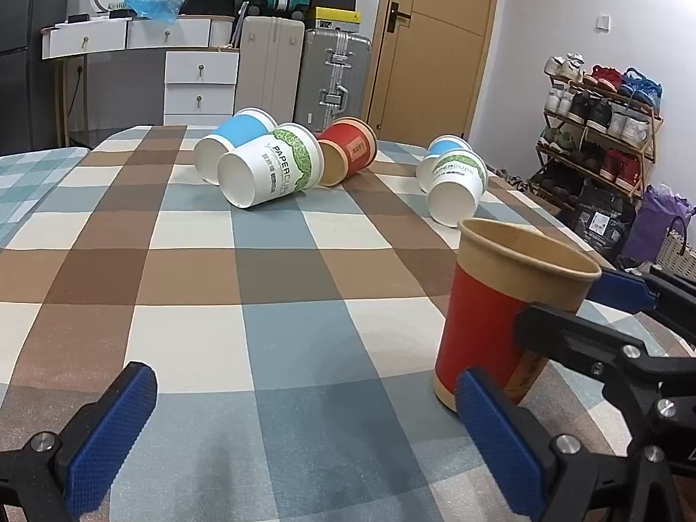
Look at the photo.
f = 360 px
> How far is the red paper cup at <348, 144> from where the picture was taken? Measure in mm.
Roughly 389mm.
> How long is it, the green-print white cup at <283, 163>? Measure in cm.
10.5cm or so.
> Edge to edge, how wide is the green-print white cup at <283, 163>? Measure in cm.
It's about 6.0cm across.
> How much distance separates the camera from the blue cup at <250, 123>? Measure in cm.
37.0cm, roughly.
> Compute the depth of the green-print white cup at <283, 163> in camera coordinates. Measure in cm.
31.8cm from the camera.
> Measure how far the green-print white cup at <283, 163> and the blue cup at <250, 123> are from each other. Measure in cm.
Somewhere around 9.1cm.
